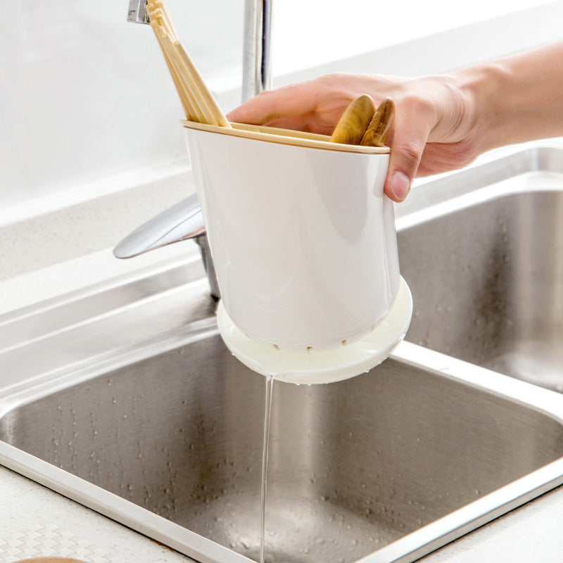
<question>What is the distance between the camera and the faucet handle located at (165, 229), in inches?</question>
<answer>44.5 inches, roughly.</answer>
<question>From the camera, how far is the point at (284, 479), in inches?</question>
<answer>It's about 49.0 inches away.</answer>
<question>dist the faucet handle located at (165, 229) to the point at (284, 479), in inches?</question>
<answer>About 10.0 inches apart.</answer>
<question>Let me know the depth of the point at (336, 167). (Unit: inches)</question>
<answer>Estimated at 31.7 inches.</answer>
